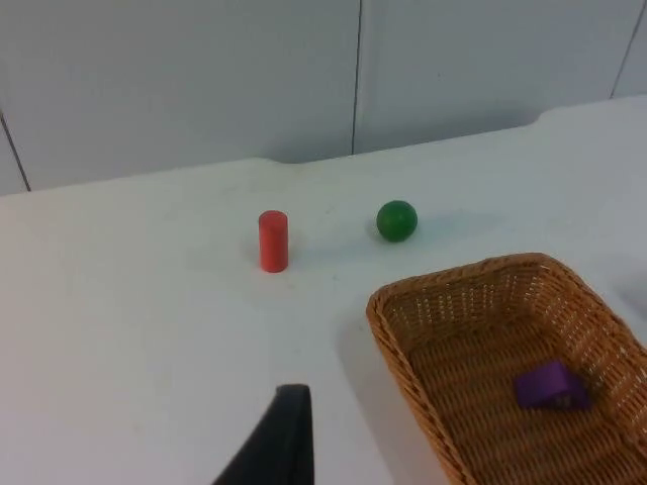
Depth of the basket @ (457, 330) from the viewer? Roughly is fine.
around 58cm
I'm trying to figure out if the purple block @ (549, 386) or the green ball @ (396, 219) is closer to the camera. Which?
the purple block
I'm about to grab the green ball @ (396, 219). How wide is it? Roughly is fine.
around 4cm
